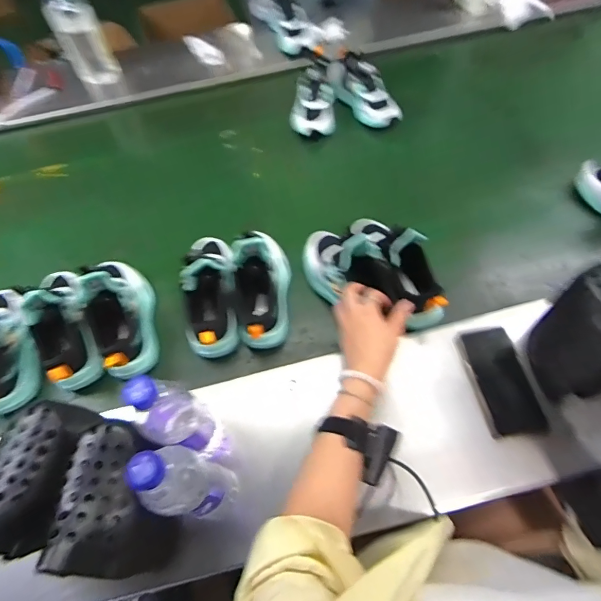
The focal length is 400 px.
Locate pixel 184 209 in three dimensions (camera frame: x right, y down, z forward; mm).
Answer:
(-298, -234, 1040)

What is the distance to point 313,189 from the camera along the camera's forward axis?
3.347ft

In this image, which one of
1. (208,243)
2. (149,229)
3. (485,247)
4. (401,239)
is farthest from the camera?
(149,229)

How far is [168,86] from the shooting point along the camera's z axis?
1.104 m

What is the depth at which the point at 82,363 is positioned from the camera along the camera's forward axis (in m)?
0.624

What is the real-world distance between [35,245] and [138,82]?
53.2 cm

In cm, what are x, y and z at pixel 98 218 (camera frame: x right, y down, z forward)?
(-48.3, -19.5, 96.5)

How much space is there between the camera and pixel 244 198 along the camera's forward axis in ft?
3.449

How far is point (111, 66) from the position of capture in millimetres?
1053

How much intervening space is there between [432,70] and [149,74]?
2.691ft

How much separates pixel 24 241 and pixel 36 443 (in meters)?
0.602

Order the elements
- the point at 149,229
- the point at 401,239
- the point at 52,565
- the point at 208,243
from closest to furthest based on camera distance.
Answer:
1. the point at 52,565
2. the point at 401,239
3. the point at 208,243
4. the point at 149,229

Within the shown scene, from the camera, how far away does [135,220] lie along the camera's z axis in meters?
0.999

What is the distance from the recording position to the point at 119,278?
68.2 cm

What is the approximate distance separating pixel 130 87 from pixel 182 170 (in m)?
0.302

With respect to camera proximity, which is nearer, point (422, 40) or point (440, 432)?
point (440, 432)

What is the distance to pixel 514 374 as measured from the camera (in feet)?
1.990

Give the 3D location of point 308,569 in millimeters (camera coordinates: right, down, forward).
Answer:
(7, 226, 339)

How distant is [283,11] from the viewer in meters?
1.042

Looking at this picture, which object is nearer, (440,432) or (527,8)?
(440,432)

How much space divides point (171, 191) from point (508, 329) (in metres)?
0.833

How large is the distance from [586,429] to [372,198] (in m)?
0.626

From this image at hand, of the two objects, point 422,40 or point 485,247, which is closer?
point 485,247
